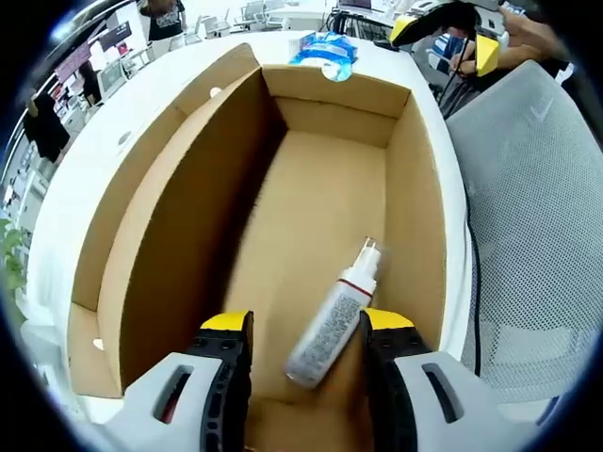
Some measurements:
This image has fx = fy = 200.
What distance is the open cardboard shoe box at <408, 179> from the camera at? 14.3 centimetres
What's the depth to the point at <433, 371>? 4.6 centimetres
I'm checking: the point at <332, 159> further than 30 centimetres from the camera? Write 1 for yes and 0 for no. 0
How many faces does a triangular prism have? Five faces
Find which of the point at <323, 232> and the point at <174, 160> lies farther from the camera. the point at <323, 232>
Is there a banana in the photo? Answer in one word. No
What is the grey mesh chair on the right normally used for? It is normally used for sitting on.
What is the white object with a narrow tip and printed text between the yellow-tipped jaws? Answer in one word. Bottle
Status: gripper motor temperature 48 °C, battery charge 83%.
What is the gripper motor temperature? 48 °C
